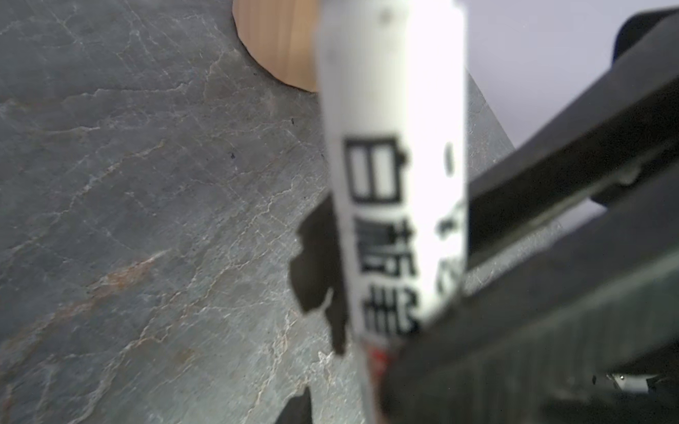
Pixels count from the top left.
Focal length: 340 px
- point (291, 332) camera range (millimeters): 223
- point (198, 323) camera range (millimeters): 198
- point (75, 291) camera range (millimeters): 176
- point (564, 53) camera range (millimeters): 474
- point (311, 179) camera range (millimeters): 280
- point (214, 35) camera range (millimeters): 286
